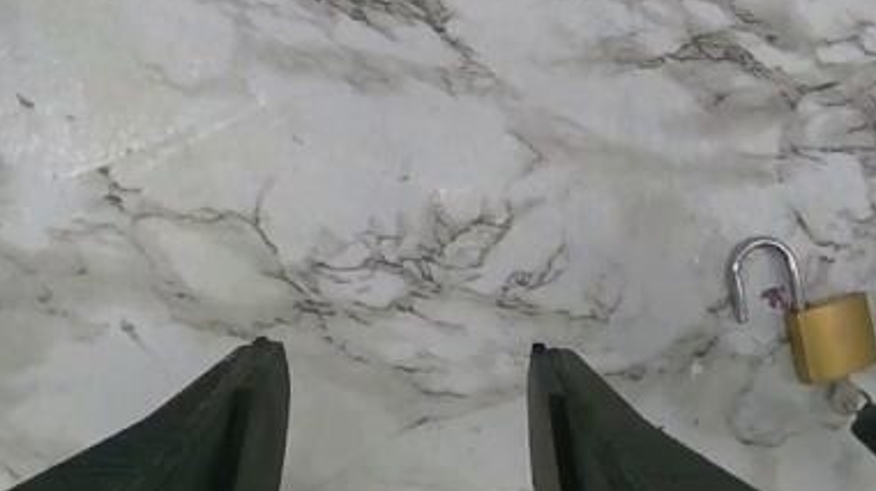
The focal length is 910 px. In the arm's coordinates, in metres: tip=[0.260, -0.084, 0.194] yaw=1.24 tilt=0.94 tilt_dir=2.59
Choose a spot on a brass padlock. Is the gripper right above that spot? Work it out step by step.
Brass padlock: at (833, 335)
Spot straight below the gripper: (282, 324)
Gap right in the picture ≈ 0.224 m
Gap up in the picture ≈ -0.008 m
Picture right, in the arm's axes = (cos(yaw), sin(yaw)) = (cos(1.24), sin(1.24)) = (0.325, 0.946)
Picture up, in the arm's axes = (-sin(yaw), cos(yaw)) = (-0.946, 0.325)
Move = gap right × picture right + gap up × picture up = 0.224 × (0.325, 0.946) + (-0.008) × (-0.946, 0.325) = (0.080, 0.209) m
Goal = tip + move = (0.260, -0.084) + (0.080, 0.209) = (0.340, 0.125) m
Length of the move = √(0.080² + 0.209²) = 0.224 m
Lined up (within 0.02 m)? 0.224 ≥ 0.02, so no
